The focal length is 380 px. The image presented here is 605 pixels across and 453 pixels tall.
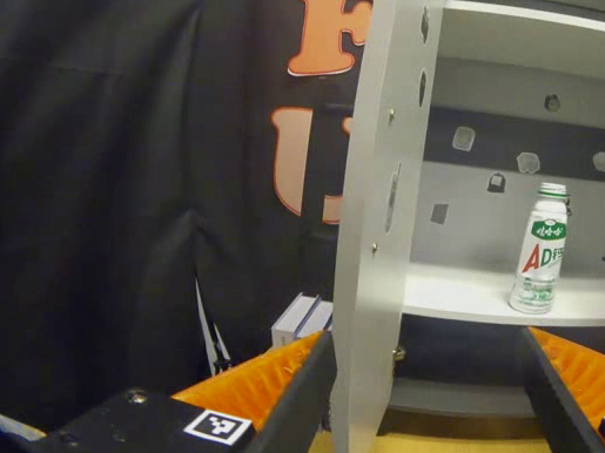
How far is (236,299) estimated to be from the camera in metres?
1.03

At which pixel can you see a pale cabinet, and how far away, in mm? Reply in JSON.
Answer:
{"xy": [571, 46], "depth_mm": 390}

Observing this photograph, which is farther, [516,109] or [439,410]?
[516,109]

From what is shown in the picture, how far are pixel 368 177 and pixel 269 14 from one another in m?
0.92

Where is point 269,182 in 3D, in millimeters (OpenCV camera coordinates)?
(-85, -122, 953)

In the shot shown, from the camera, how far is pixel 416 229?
2.346 ft

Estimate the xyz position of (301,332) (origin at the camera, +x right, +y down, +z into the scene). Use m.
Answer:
(-0.011, 0.171, 0.522)

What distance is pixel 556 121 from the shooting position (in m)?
0.56

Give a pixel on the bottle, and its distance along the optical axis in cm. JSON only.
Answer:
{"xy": [542, 251], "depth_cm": 39.6}

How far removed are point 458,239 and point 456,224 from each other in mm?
36

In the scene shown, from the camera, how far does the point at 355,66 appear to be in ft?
2.63

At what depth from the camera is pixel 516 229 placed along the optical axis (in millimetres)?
637

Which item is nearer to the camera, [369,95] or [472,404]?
[369,95]

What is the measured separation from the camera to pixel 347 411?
0.25 metres

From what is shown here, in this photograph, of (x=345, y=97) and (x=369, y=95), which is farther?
(x=345, y=97)

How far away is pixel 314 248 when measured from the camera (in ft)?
3.05

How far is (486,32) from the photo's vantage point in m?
0.44

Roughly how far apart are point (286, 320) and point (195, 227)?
53.7 cm

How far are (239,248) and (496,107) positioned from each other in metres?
0.74
